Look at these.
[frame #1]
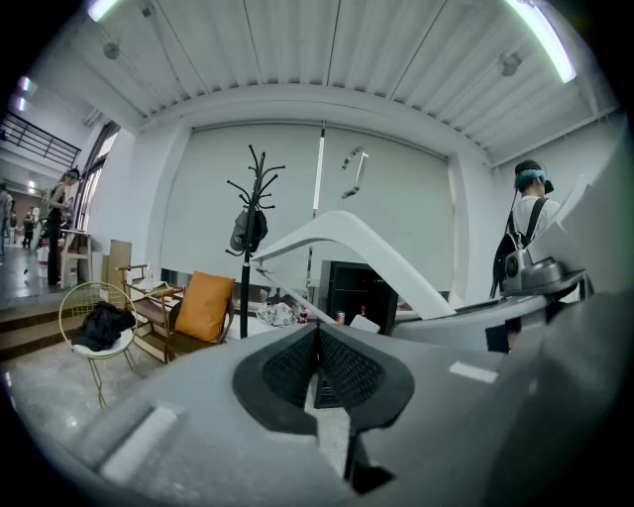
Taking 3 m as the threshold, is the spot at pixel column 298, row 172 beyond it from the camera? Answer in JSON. {"result": false}
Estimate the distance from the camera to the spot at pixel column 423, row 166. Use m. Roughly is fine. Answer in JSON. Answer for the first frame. {"result_m": 1.5}
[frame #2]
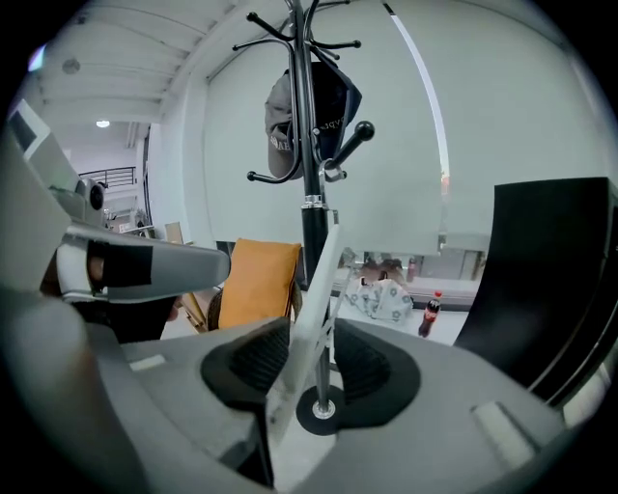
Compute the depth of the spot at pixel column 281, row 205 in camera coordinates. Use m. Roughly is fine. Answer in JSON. {"result_m": 0.9}
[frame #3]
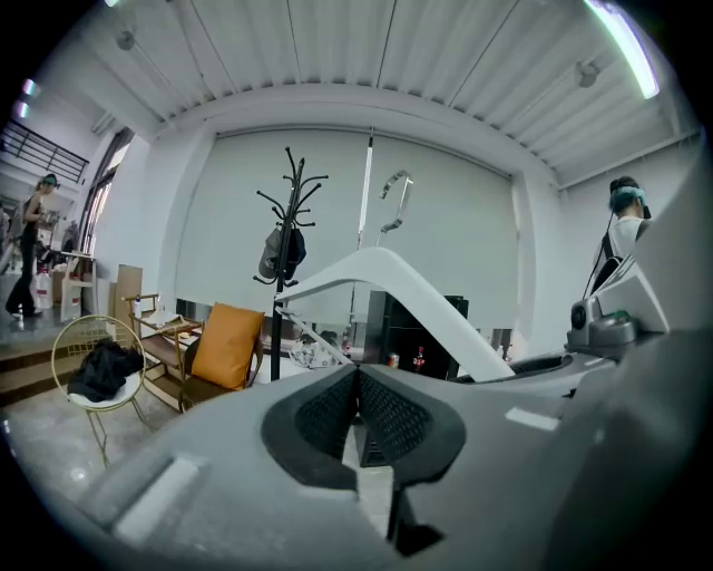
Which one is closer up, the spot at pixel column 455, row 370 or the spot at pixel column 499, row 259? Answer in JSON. {"result": "spot at pixel column 455, row 370"}
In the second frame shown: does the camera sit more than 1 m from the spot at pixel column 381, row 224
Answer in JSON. {"result": false}
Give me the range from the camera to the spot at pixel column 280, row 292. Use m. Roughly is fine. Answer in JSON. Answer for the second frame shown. {"result_m": 0.6}
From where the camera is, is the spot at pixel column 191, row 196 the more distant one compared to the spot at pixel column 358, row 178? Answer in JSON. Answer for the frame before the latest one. {"result": true}
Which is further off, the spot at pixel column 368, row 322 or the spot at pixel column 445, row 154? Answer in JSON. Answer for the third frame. {"result": "spot at pixel column 445, row 154"}
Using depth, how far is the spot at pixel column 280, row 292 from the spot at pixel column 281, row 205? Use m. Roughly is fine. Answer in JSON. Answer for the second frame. {"result_m": 0.5}
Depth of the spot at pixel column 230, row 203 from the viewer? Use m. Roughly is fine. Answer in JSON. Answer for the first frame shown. {"result_m": 1.4}
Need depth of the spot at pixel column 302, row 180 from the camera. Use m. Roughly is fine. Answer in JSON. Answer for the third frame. {"result_m": 1.3}
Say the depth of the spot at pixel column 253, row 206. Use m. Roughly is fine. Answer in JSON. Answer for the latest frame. {"result_m": 1.3}
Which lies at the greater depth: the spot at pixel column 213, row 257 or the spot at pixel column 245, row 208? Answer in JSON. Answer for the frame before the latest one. {"result": "spot at pixel column 245, row 208"}
